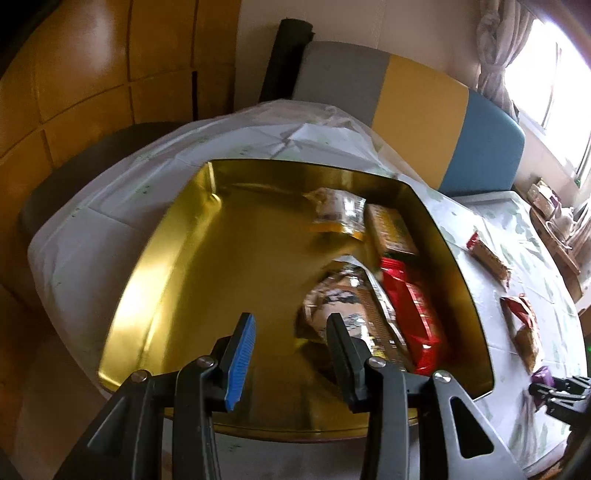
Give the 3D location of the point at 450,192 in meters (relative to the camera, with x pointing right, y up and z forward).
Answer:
(0.698, 0.284, 0.785)

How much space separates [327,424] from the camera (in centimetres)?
12.8

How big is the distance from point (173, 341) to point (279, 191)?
0.716ft

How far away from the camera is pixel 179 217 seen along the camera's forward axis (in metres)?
0.207

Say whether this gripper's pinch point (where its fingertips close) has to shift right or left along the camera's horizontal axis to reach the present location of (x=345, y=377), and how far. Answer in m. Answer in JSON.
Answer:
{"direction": "right", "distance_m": 0.022}

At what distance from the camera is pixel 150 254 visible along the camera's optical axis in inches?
6.13

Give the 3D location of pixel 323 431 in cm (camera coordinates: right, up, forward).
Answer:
(2.3, -12.1, 12.4)

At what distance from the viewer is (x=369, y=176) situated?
26.6cm

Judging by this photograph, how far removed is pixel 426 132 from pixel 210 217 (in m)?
0.906

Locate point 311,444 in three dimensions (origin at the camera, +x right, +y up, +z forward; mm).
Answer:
(14, -129, 118)

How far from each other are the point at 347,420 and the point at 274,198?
0.844ft

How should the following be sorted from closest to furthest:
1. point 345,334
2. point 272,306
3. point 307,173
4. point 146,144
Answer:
point 345,334 → point 272,306 → point 307,173 → point 146,144

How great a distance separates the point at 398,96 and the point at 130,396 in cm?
103.8

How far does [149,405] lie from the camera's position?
0.165 feet

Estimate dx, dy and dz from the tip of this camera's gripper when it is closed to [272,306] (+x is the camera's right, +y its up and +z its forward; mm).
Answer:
(-15, -6, 59)

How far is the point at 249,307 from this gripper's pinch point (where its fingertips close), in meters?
0.065

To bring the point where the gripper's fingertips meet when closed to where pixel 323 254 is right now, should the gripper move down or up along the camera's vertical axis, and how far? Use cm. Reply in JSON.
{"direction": "up", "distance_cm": 3.8}

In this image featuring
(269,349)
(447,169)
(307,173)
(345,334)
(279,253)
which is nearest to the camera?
(345,334)

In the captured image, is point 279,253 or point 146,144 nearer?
point 279,253

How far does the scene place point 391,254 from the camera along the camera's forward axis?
8.48 inches

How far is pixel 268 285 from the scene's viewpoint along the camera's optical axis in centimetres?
20.2

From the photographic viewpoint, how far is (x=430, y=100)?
613 mm

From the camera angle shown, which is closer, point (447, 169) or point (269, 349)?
point (269, 349)

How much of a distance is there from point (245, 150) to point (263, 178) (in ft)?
0.502

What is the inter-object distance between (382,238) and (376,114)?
31.59 inches

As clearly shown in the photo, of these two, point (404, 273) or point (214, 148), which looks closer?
point (404, 273)

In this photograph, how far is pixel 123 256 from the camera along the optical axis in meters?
0.204
